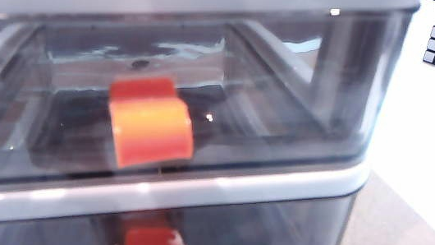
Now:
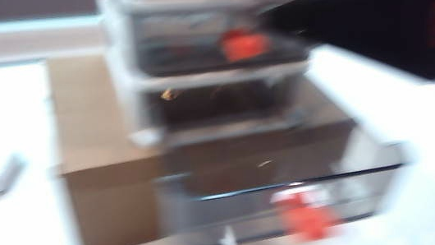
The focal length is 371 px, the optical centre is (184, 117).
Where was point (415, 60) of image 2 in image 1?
moved
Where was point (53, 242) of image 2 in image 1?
out of view
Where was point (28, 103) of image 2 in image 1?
out of view
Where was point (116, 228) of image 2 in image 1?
out of view
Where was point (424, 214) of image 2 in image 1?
out of view
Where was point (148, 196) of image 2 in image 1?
out of view
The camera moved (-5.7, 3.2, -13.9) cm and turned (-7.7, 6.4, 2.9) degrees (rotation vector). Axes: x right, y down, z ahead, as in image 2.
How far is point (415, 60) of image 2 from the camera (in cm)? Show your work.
Same point in image 1: it moved, so can't triangulate
Depth ≈ 17.7 cm
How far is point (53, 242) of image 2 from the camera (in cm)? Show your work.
Same point in image 1: out of view, so can't triangulate
Depth ≈ 29.9 cm
